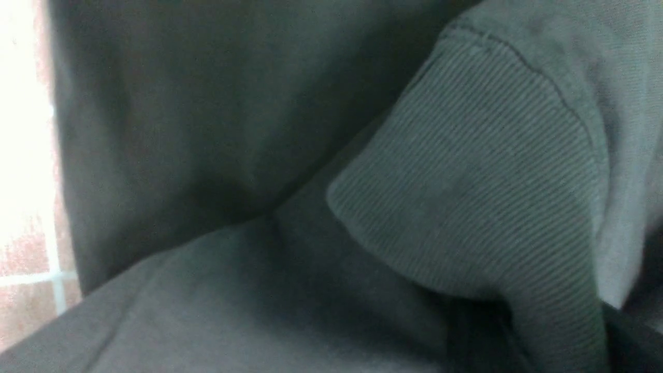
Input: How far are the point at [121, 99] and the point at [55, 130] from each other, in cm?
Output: roughly 2.1 centimetres
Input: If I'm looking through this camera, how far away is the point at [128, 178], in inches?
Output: It's about 5.7 inches away.
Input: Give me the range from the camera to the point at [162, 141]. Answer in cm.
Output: Close to 14.5 centimetres.
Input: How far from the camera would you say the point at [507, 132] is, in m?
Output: Somewhere near 0.093 metres.
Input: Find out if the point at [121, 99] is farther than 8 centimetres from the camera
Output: Yes
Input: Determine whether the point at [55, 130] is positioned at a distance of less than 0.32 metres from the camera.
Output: Yes
